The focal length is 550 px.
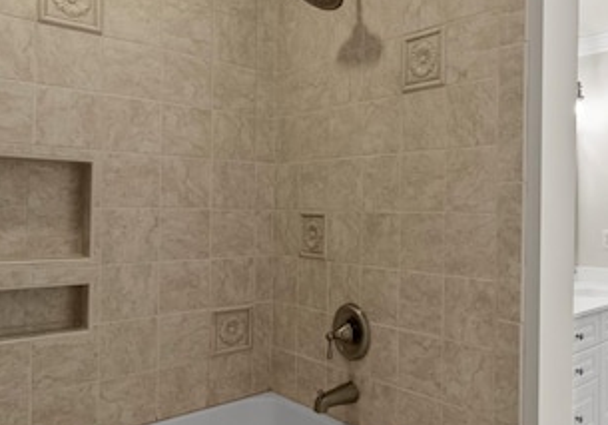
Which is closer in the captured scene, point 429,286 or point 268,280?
point 429,286

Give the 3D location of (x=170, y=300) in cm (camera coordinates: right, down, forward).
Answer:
(-39, 27, 183)

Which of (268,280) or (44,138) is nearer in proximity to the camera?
(44,138)

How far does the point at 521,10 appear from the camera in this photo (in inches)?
46.1

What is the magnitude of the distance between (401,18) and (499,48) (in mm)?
357

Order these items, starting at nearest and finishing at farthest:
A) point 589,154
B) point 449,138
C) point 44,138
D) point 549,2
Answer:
1. point 549,2
2. point 449,138
3. point 44,138
4. point 589,154

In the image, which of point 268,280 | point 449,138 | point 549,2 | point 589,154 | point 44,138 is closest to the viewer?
point 549,2

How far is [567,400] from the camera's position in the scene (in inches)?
48.1

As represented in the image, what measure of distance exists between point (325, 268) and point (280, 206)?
1.08ft

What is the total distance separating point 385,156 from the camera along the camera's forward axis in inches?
61.1

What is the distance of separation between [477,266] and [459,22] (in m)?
0.61

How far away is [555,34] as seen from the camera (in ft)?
3.79

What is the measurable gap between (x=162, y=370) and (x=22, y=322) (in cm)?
40

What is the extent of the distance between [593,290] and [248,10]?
2.58 m

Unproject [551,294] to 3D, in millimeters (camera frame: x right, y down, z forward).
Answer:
(565, 187, 1166)

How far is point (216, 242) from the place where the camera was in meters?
1.91

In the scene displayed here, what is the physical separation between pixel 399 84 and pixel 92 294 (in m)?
1.05

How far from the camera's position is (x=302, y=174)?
1.89m

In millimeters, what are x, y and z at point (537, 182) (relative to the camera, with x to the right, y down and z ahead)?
(523, -67, 1143)

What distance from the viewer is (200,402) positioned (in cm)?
189

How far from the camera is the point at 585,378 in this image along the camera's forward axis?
2522 mm

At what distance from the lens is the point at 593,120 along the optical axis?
3436 mm
